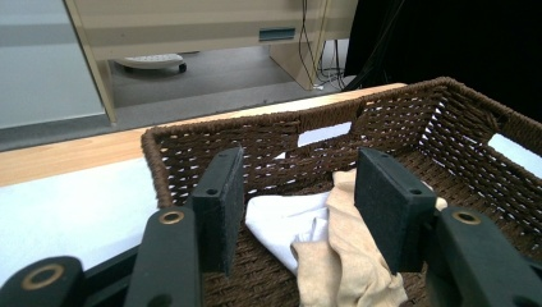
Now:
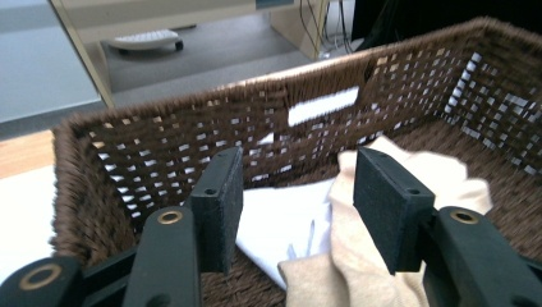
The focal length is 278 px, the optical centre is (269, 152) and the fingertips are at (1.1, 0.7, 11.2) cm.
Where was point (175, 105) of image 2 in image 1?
[222, 125]
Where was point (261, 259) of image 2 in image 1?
[274, 245]
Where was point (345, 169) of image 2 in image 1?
[339, 184]
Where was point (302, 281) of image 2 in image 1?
[308, 256]
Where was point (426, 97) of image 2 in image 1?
[403, 133]
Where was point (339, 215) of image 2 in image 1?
[335, 215]
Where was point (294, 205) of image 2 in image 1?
[298, 209]
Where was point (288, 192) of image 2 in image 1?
[292, 199]
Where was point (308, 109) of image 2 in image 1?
[313, 135]
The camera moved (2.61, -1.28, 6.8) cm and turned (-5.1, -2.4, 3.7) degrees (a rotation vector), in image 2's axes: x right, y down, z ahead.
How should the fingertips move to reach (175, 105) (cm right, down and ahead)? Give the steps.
Match in image 1: (222, 125)
Lens distortion: small
Without the rotation = (222, 125) rotated by (5.1, 2.4, -3.7) degrees = (231, 103)
Shift in x = 231 - 175 = 56 px
Pixels from centre = 231 - 269 = -38 px
Depth = (focal length * move right - pixels from centre * move ahead) / shift = (278 * 2.61 - (-38) * 6.8) / 56 = (725.58 - (-258.4)) / 56 = 983.98 / 56 = 17.6 cm
Right of the camera = (x - centre x) * depth / focal length = (175 - 269) * 17.6 / 278 = -6.0 cm
Down from the camera = (y - centre y) * depth / focal length = (105 - 152) * 17.6 / 278 = -3.0 cm
From the fingertips = (right, down, depth) - fingertips = (-6.0, -3.0, 17.6) - (1.1, 0.7, 11.2) = (-7.1, -3.7, 6.4) cm
Is that point where the fingertips would close? no
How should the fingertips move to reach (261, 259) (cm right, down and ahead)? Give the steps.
Match in image 1: (274, 245)
Lens distortion: small
Without the rotation = (274, 245) rotated by (5.1, 2.4, -3.7) degrees = (290, 218)
Shift in y = 218 - 259 = -41 px
Pixels from centre = 218 - 152 = 66 px
Depth = (focal length * move down - pixels from centre * move ahead) / shift = (278 * (-1.28) - 66 * 6.8) / (-41) = (-355.84 - 448.8) / (-41) = -804.64 / (-41) = 19.6 cm
Right of the camera = (x - centre x) * depth / focal length = (261 - 269) * 19.6 / 278 = -0.6 cm
Down from the camera = (y - centre y) * depth / focal length = (259 - 152) * 19.6 / 278 = 7.5 cm
From the fingertips = (right, down, depth) - fingertips = (-0.6, 7.5, 19.6) - (1.1, 0.7, 11.2) = (-1.7, 6.8, 8.4) cm
Is that point where the fingertips would close? no
